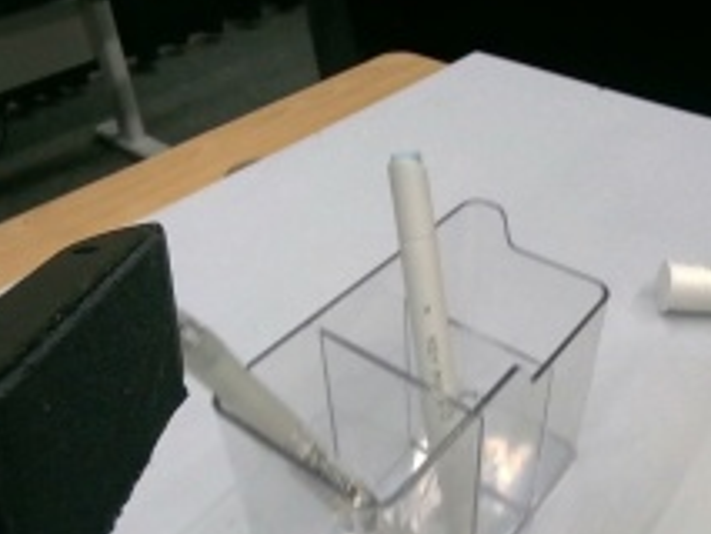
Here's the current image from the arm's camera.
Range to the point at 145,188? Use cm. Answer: 53.3cm.
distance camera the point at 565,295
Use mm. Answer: 257mm.
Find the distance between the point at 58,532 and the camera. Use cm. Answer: 7.2cm.
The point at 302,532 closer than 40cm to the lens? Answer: Yes.
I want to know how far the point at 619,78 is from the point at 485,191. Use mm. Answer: 602mm.
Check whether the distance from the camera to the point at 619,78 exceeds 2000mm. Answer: No.
